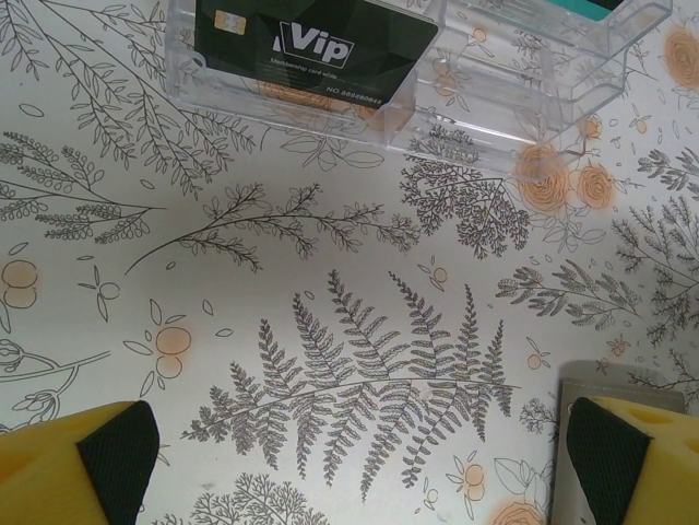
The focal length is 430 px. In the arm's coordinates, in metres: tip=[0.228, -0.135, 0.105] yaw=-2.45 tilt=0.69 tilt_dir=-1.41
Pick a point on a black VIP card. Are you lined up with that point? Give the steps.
Black VIP card: at (317, 48)
Going straight down, the gripper lands at: (275, 373)
Gap right in the image ≈ 0.009 m
Gap up in the image ≈ 0.130 m
Image right, in the arm's axes = (cos(yaw), sin(yaw)) = (cos(-2.45), sin(-2.45)) = (-0.770, -0.638)
Image up, in the arm's axes = (-sin(yaw), cos(yaw)) = (0.638, -0.770)
Move = gap right × image right + gap up × image up = 0.009 × (-0.770, -0.638) + 0.130 × (0.638, -0.770) = (0.076, -0.106) m
New position = tip + move = (0.228, -0.135) + (0.076, -0.106) = (0.304, -0.241) m
Distance to move = √(0.076² + (-0.106)²) = 0.130 m
Lined up (within 0.02 m)? 0.130 ≥ 0.02, so no
